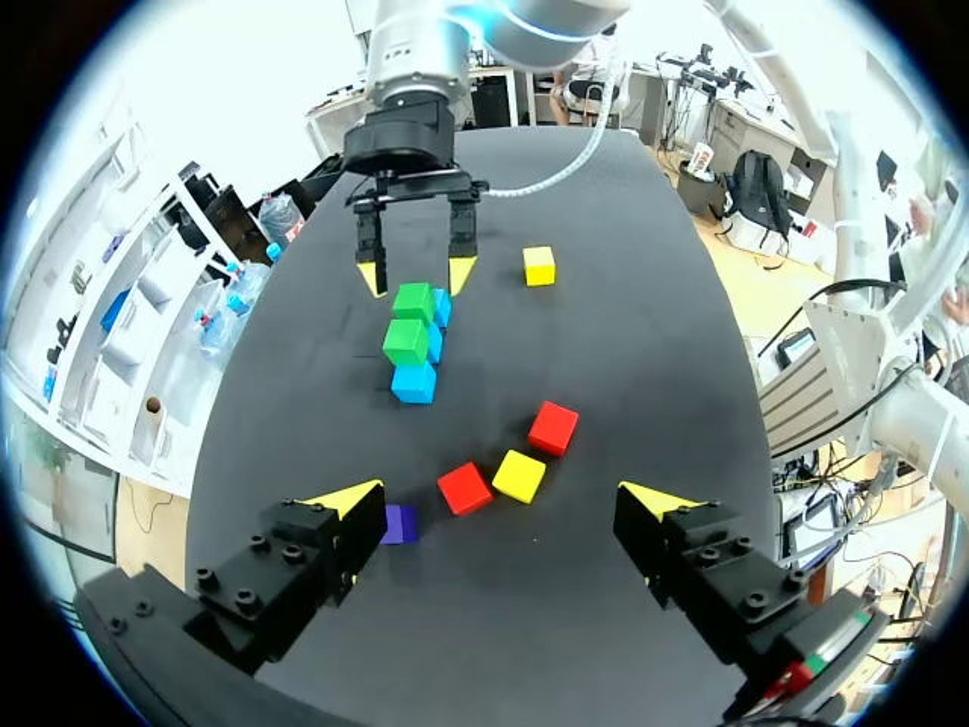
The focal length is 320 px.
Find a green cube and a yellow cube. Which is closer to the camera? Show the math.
Green cube: at (405, 344), depth ≈ 24.9 cm
Yellow cube: at (520, 473), depth ≈ 22.2 cm
Comparison: 22.2 < 24.9
Answer: yellow cube
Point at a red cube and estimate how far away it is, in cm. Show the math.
Pixel: (553, 427)
Endpoints: (543, 451), (562, 407)
Size in pixels = √((562 - 543)² + (451 - 407)²) = 48 px
Physical size ≈ 3.6 cm
Distance = focal length × physical size / size in pixels = 320 × 3.6 / 48 = 24.0 cm
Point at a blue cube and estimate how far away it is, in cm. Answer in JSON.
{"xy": [415, 382], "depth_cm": 26.5}
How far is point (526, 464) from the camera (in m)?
0.23
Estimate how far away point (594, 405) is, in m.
0.27
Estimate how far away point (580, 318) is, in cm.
31.6
